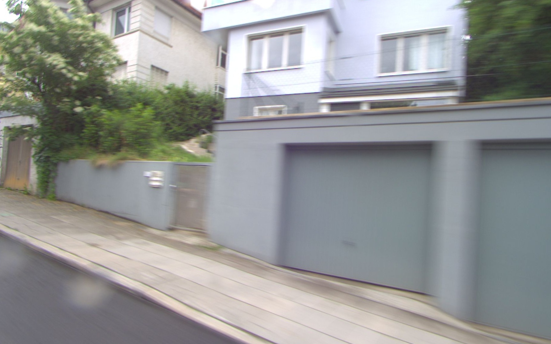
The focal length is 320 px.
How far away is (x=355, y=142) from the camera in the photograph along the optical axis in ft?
16.8

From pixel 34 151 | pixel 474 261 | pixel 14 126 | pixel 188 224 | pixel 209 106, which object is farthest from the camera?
pixel 209 106

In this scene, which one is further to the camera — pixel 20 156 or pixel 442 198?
pixel 20 156

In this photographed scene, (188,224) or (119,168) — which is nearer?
(188,224)

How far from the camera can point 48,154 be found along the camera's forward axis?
954cm

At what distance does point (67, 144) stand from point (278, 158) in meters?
7.37

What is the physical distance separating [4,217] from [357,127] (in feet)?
23.6

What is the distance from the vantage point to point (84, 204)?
876 cm

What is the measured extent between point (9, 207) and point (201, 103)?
30.7 ft

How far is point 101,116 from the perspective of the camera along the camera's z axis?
9747 mm

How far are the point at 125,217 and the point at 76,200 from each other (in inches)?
85.9

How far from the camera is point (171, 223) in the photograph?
708 cm

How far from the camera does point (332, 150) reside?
556 centimetres

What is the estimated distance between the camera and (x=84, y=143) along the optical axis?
976cm

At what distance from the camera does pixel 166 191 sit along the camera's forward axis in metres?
7.18

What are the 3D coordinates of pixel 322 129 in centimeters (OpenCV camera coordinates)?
(81, -71, 540)

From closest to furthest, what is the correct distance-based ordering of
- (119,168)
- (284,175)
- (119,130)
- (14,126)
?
(284,175) → (119,168) → (119,130) → (14,126)

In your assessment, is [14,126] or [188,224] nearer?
[188,224]

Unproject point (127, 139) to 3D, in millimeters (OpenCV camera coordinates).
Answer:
(-4048, -858, 8718)

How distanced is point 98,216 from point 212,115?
31.8ft

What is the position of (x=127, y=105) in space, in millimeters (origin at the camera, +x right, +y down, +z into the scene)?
(-5365, -2334, 11612)

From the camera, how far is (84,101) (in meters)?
10.5

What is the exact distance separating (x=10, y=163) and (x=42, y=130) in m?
3.54
